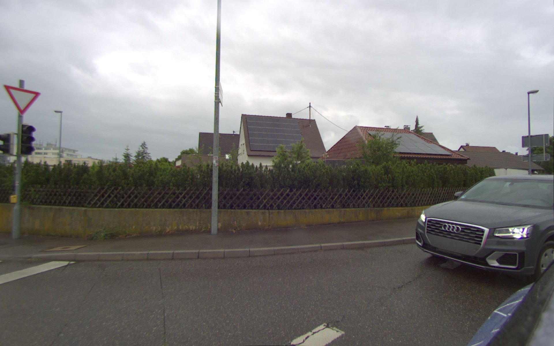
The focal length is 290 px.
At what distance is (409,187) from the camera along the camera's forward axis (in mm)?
9701

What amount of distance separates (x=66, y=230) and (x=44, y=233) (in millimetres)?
915

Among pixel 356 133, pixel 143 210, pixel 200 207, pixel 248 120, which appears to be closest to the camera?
pixel 143 210

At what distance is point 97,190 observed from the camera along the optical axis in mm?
7851

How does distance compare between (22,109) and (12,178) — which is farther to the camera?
(12,178)

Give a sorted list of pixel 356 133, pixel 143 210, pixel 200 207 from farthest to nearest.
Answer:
pixel 356 133
pixel 200 207
pixel 143 210

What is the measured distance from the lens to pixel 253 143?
31.0 metres

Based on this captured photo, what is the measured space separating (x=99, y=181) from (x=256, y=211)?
14.7 feet

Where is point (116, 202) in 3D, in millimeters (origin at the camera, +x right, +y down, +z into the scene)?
(-4384, 896, 8017)

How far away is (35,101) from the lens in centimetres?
827

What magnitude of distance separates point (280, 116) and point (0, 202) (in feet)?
93.8

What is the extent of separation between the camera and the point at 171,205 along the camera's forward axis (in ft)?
26.5

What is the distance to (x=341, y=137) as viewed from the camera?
2340 cm

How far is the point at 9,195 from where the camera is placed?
30.2 feet

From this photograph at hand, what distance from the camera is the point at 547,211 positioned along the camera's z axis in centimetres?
397

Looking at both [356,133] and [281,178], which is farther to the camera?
[356,133]

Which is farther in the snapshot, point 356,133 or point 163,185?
point 356,133

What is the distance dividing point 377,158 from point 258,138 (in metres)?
18.9

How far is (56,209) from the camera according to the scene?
8101 mm

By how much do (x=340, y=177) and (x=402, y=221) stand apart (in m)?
2.20

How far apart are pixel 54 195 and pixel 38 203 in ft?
2.04

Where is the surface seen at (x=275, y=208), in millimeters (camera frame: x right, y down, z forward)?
(65, 1044, 7977)

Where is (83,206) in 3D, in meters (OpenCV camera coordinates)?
(-5.34, 1.00, 8.05)
